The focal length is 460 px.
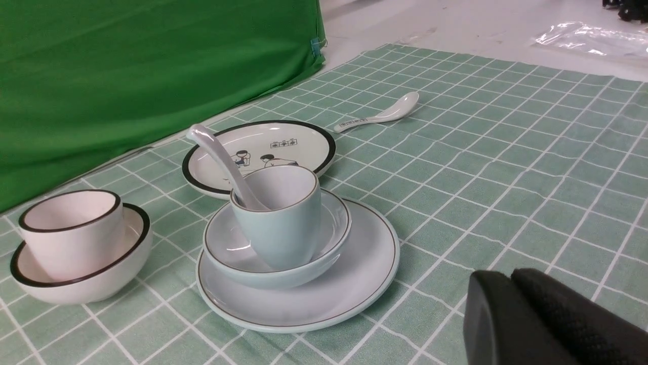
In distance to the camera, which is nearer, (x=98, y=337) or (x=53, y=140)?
(x=98, y=337)

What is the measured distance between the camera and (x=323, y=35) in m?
0.916

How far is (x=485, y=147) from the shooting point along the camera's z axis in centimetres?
58.3

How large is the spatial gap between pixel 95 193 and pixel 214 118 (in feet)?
1.126

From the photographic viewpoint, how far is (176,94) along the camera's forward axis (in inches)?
27.17

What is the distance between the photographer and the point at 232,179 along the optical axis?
14.35 inches

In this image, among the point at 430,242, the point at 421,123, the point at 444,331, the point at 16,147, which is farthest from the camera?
the point at 421,123

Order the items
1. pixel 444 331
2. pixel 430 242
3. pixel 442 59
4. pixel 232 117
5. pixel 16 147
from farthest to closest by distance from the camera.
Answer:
pixel 442 59 > pixel 232 117 > pixel 16 147 > pixel 430 242 > pixel 444 331

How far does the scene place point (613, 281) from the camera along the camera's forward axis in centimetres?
37.4

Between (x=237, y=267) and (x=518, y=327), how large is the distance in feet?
1.028

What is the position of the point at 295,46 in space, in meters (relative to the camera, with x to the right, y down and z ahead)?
(-0.056, -0.261, 0.846)

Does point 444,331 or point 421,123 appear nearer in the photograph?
point 444,331

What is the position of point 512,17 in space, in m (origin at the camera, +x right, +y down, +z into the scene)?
(0.439, -0.400, 1.080)

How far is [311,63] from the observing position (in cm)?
88.4

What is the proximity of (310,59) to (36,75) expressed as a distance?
473 millimetres

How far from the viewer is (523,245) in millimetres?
420

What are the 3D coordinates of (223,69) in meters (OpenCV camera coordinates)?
(-0.165, -0.192, 0.739)

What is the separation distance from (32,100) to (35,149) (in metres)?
0.058

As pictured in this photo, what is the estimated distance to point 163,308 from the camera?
389 mm

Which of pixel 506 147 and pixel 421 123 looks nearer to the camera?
pixel 506 147

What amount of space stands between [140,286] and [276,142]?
0.280 meters

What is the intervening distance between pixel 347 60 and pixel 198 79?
33.6 cm

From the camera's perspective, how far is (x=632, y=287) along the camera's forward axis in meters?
0.367
